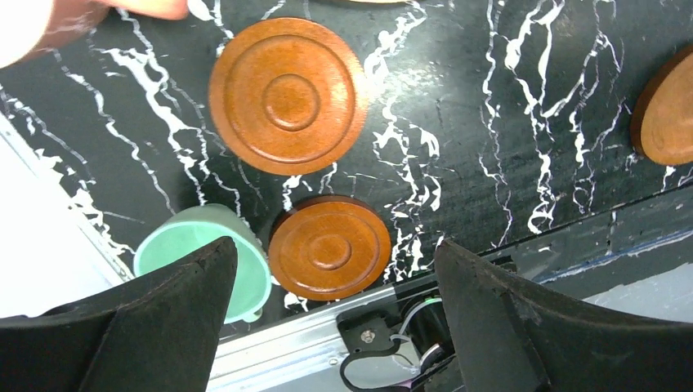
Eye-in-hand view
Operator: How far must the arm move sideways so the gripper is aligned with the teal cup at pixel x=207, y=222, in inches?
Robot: Left: 3.2 inches.
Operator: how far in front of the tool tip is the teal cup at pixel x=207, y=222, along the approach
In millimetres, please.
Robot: 50 millimetres.
